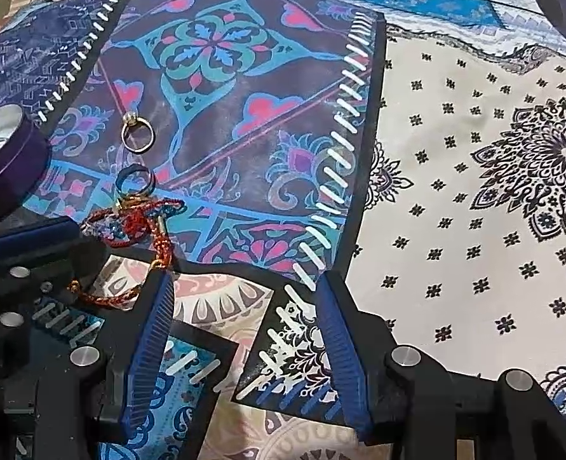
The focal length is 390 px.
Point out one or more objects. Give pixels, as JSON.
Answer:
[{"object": "gold ring", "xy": [138, 134]}]

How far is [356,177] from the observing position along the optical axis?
0.20 meters

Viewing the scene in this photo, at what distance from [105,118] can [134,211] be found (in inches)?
2.94

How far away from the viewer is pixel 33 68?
25.0 centimetres

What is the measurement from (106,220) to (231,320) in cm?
8.9

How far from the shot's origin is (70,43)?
25.5 centimetres

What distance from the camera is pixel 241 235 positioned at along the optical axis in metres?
0.18

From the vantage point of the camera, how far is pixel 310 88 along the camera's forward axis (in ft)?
0.69

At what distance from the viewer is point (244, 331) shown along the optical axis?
15.8cm

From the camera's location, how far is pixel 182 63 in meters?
0.22

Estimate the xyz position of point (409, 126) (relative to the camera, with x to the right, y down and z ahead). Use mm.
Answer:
(68, -54, 197)

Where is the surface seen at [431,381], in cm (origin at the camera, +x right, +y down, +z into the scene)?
(3.1, 3.2, 7.3)

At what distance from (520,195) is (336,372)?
0.11m

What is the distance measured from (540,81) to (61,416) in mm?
265

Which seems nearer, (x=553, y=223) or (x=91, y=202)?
(x=553, y=223)

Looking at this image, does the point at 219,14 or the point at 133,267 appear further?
the point at 219,14

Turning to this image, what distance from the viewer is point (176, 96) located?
21.6 centimetres
